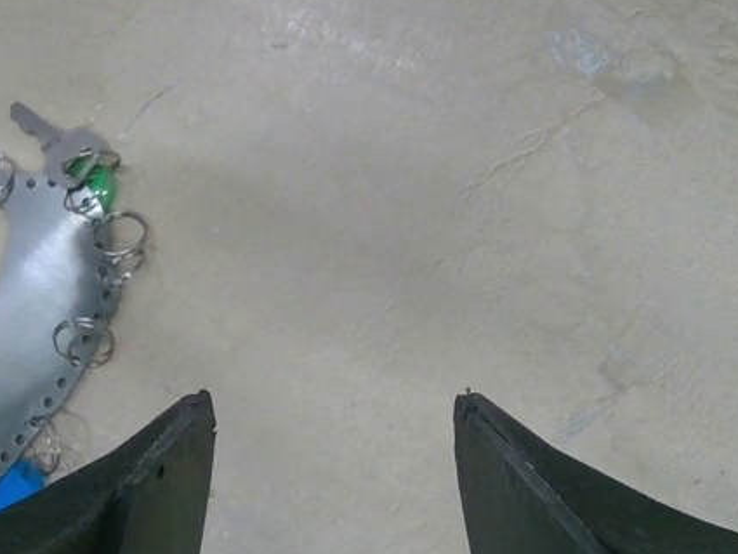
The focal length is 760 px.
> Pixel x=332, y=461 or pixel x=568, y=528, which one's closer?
Measured from the camera, the closer of pixel x=568, y=528 and pixel x=332, y=461 is pixel x=568, y=528.
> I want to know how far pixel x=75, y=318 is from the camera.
The camera's distance to pixel x=75, y=318 comes out to 294 mm.
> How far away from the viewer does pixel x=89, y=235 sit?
In camera coordinates, pixel x=89, y=235 has a depth of 296 mm.
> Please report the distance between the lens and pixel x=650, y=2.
Measured from the camera, pixel x=650, y=2 is 273 mm away.
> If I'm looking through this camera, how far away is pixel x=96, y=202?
From the viewpoint of this photo, pixel x=96, y=202 is 295 mm away.
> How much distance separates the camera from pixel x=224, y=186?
Relative to the camera, pixel x=224, y=186 sits at a depth of 291 mm.
